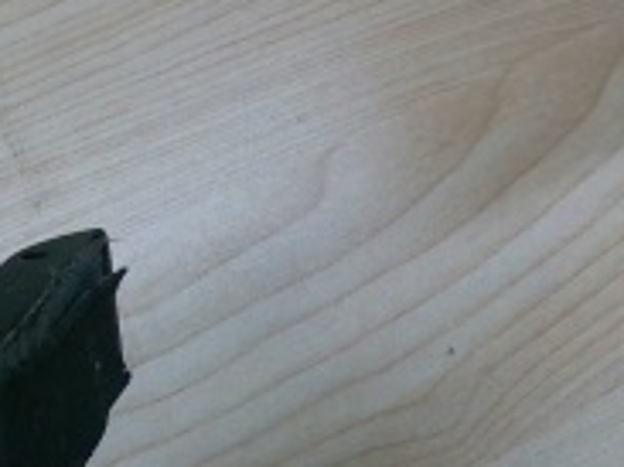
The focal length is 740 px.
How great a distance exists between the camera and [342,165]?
190mm

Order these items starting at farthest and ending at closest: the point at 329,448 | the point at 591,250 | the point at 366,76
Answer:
the point at 366,76, the point at 591,250, the point at 329,448

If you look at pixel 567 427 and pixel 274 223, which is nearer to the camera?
pixel 567 427

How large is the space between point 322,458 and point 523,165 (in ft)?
0.296

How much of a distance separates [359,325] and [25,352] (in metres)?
0.102

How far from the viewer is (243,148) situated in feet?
0.628

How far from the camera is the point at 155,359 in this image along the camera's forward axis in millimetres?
168

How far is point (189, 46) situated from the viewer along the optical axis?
0.670 ft

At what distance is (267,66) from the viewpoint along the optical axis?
20.2cm

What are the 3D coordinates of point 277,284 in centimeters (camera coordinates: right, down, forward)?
(-0.8, 1.2, 17.6)

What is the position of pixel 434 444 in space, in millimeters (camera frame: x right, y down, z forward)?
(27, 47, 160)

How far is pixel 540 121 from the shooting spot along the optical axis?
0.196m

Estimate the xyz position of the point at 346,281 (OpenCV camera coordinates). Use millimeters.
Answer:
(8, 12, 176)

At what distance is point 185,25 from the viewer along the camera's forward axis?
207 mm

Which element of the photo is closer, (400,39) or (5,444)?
(5,444)

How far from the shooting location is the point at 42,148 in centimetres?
19.1

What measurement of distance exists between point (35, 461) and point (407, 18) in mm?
164

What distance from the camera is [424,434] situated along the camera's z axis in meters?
0.161

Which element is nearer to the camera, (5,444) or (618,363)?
(5,444)

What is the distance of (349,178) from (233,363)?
55 millimetres

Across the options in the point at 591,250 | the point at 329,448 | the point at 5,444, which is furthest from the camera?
the point at 591,250

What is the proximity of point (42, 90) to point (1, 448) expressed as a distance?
143mm

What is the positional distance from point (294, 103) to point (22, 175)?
0.232ft
